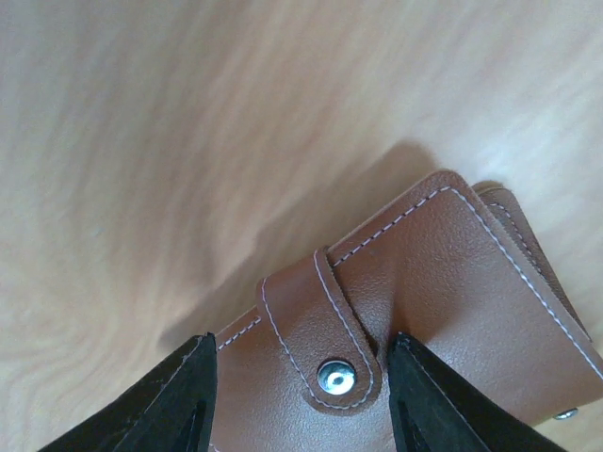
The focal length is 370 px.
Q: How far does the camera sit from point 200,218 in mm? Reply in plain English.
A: I'd say 99 mm.
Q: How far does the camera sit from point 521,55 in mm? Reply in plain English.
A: I'd say 78 mm.
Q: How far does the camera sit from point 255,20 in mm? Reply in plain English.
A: I'd say 79 mm.
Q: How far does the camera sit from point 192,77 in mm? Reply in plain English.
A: I'd say 85 mm.
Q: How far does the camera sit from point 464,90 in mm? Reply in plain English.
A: I'd say 82 mm.
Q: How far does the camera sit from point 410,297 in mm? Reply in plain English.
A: I'd say 86 mm.
